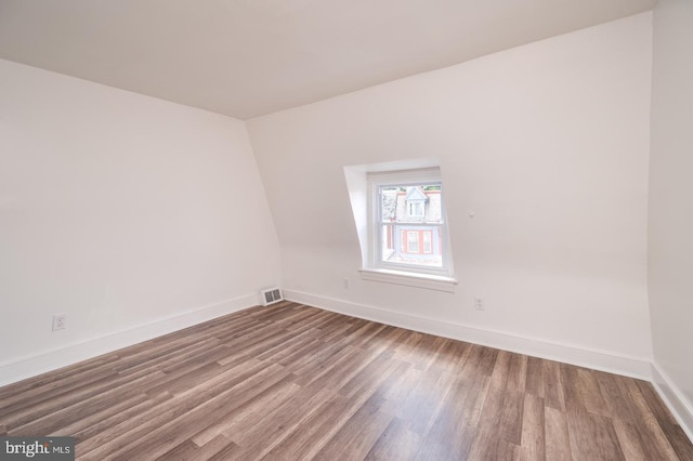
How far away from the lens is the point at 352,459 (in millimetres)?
1513

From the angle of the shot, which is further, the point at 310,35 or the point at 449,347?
the point at 449,347

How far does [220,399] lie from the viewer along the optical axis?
2.03 meters

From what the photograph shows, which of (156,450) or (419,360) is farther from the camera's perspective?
(419,360)

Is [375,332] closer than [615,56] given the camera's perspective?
No

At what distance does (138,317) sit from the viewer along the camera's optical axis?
2.91 m

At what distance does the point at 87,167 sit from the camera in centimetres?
252

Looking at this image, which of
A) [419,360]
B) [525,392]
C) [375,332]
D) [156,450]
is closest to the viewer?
[156,450]

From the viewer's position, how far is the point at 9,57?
6.77ft

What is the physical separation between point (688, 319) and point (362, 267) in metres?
2.64

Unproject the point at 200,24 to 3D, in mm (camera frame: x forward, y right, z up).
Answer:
(1668, -842, 1192)

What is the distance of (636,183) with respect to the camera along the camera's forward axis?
191cm

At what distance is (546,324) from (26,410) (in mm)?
3925

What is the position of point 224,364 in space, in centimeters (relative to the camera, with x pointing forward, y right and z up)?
(251, -106, -116)

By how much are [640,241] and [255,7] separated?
290 centimetres

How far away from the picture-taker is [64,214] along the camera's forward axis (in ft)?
8.00

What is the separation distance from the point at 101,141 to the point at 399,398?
3267 millimetres

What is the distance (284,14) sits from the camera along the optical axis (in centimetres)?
158

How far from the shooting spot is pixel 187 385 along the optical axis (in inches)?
86.6

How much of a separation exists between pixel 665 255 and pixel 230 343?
348 cm

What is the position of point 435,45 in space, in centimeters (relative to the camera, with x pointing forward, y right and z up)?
(186, 57, 119)

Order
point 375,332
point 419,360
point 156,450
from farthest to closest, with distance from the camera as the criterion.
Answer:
point 375,332 → point 419,360 → point 156,450

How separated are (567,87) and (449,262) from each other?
1825 millimetres
